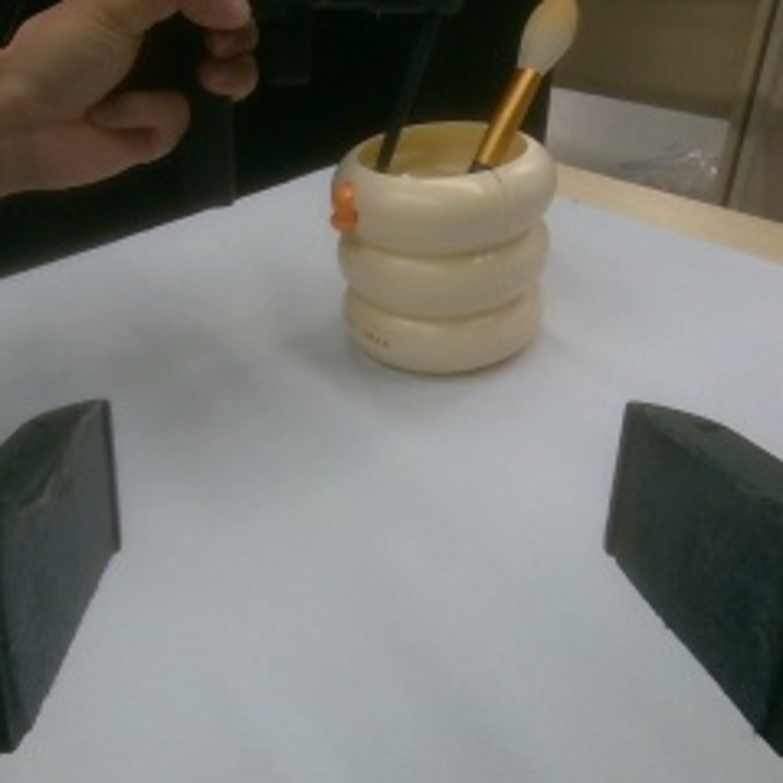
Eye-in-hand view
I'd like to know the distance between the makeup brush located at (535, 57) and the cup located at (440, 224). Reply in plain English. Straight-line distance, the makeup brush located at (535, 57) to the cup located at (440, 224): 9.8 centimeters.
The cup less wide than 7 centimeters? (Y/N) N.
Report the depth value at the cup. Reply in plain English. Relative to the camera, the cup sits at a depth of 30.4 centimeters.
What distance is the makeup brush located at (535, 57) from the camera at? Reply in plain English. The image puts the makeup brush located at (535, 57) at a depth of 32.5 centimeters.
